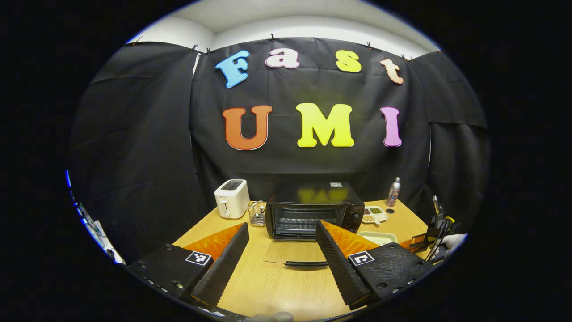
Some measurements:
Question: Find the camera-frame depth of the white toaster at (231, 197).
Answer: That's 55.6 centimetres.

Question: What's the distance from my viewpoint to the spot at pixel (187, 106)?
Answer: It's about 67.6 centimetres away.

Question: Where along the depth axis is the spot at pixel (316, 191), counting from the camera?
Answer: The depth is 49.7 centimetres.

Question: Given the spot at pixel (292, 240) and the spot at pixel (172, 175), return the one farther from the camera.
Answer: Looks like the spot at pixel (172, 175).

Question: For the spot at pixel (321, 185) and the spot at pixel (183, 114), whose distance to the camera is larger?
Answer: Looks like the spot at pixel (183, 114).

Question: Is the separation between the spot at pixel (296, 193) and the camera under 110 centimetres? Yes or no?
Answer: Yes

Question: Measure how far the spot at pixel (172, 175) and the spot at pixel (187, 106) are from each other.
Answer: 49.3 centimetres

